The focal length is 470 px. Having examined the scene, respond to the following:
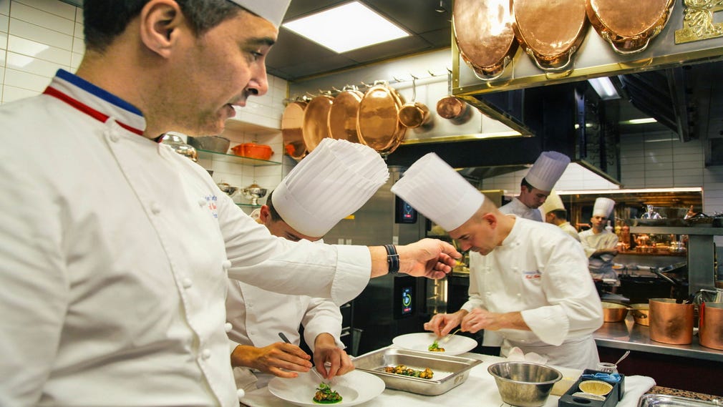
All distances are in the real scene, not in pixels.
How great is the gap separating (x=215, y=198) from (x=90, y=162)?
51 centimetres

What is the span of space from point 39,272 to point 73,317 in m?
0.11

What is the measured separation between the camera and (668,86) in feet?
10.5

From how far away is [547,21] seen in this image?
2.13m

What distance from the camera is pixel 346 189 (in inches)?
80.7

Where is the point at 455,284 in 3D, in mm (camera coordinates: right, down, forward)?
(943, 810, 4758)

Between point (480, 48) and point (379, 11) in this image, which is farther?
point (379, 11)

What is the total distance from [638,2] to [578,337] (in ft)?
5.18

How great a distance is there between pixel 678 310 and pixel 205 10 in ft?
9.83

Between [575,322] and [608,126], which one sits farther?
[608,126]

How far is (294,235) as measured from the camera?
2.14 metres

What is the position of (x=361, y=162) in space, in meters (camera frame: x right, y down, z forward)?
(0.00, -0.18, 2.05)

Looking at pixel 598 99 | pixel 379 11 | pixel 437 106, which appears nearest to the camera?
pixel 379 11

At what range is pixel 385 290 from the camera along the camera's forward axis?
4223mm

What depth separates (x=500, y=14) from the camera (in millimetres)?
2266

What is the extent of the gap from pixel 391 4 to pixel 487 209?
1698 millimetres

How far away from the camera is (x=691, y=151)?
6.91 m

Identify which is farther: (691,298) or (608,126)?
(608,126)

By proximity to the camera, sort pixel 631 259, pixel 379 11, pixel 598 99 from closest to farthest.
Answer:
pixel 379 11 → pixel 598 99 → pixel 631 259

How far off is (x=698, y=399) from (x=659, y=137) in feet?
21.7

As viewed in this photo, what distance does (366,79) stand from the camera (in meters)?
4.73

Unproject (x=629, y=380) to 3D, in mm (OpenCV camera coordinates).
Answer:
(1055, 696, 1869)

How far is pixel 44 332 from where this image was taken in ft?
2.16
